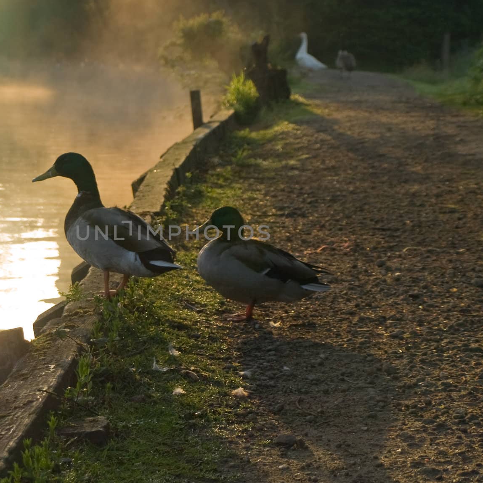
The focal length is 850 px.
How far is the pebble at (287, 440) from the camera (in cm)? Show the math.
Endpoints: (274, 439), (297, 441)
Physical size: about 10.0 cm
Size in the image = sqrt((297 - 274)^2 + (441 - 439)^2) = 23 px
Distance = focal length * physical size / size in the image = 850 * 10.0 / 23 = 369.6 cm
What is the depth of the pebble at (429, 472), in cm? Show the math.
Endpoints: (418, 469), (440, 474)
Physical size: about 8.8 cm
Size in the image = sqrt((440 - 418)^2 + (474 - 469)^2) = 23 px
Distance = focal length * physical size / size in the image = 850 * 8.8 / 23 = 325.2 cm
